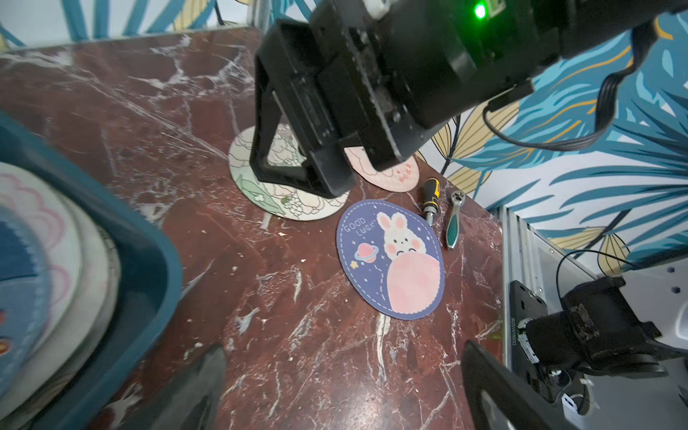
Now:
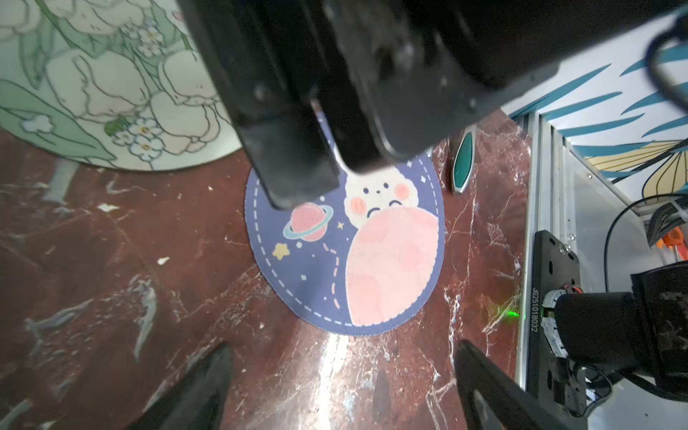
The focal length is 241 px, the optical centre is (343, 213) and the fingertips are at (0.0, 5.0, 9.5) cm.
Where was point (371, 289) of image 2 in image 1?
[401, 294]
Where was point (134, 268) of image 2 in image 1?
[292, 262]
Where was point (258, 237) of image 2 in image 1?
[343, 256]
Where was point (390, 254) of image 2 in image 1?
[411, 277]
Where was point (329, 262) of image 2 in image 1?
[378, 275]
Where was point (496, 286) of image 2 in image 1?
[483, 311]
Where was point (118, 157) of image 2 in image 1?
[286, 213]
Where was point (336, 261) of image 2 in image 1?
[381, 275]
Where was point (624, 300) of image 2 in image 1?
[561, 314]
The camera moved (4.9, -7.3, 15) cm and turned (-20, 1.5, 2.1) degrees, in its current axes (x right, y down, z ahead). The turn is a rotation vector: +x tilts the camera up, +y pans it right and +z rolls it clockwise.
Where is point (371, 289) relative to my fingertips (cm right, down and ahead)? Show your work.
Same point in image 1: (401, 294)
Lens distortion: small
With the camera's turn undone = (401, 294) rotated by (20, -1.5, -2.1) degrees = (393, 205)
Disparity in y = 205 − 289 = -84 px
Pixels from centre = 205 − 213 = -8 px
Depth = (focal length × move down − pixels from centre × move ahead) / disparity = (241 × (-7.3) − (-8) × 15) / (-84) = (-1759.3 − (-120)) / (-84) = -1639.3 / (-84) = 19.5 cm
Right of the camera ≈ 2.3 cm
Down from the camera ≈ 5.8 cm
Offset = (right, down, depth) − fingertips = (2.3, 5.8, 19.5) − (0.0, 5.0, 9.5) = (2.3, 0.8, 10.0) cm
Between the fingers? no
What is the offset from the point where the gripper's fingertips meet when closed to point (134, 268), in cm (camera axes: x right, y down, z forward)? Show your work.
Same point in image 1: (292, 262)
Lens distortion: small
With the camera's turn undone = (292, 262) rotated by (20, -1.5, -2.1) degrees = (286, 179)
Disparity in x = 286 − 134 = 152 px
Pixels from centre = 286 − 343 = -57 px
Depth = (focal length × move right − pixels from centre × move ahead) / disparity = (241 × 4.9 − (-57) × 15) / 152 = (1180.9 − (-855)) / 152 = 2035.9 / 152 = 13.4 cm
Right of the camera ≈ -11.7 cm
Down from the camera ≈ 2.9 cm
Offset = (right, down, depth) − fingertips = (-11.7, 2.9, 13.4) − (0.0, 5.0, 9.5) = (-11.7, -2.1, 3.9) cm
Between the fingers? no
